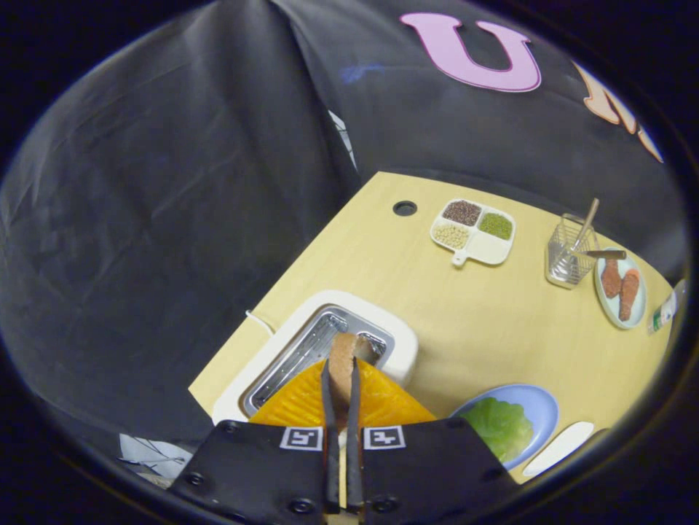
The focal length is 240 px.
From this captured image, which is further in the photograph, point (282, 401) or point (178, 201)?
point (178, 201)

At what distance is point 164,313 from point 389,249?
0.56 metres

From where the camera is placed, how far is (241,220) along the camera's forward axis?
0.52 m

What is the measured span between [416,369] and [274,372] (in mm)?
201

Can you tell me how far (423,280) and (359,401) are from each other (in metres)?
0.31

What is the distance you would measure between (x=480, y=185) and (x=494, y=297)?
0.38m

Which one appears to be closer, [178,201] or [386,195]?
[178,201]

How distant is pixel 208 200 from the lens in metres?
0.45

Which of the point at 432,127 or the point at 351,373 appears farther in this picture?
the point at 432,127

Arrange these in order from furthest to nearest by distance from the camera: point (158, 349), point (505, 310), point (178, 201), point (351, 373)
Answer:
point (158, 349)
point (178, 201)
point (505, 310)
point (351, 373)

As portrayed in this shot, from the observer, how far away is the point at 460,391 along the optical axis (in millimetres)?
247

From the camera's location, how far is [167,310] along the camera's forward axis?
0.46 meters

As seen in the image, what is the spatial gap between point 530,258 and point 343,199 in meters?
0.55

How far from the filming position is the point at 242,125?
1.341ft

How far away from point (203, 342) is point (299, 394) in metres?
0.65

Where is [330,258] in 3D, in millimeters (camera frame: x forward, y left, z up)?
(458, 37, 9)

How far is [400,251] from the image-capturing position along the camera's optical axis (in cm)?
42.8

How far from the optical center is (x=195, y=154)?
0.37 m

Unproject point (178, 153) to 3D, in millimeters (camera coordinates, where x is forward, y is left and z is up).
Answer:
(342, 343, 260)

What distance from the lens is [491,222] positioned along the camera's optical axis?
1.328ft

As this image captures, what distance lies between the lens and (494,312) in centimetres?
30.8

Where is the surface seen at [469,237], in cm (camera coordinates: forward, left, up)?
(39.2, -21.6, 5.4)

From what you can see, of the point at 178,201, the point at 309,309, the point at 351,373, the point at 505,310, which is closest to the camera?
the point at 351,373
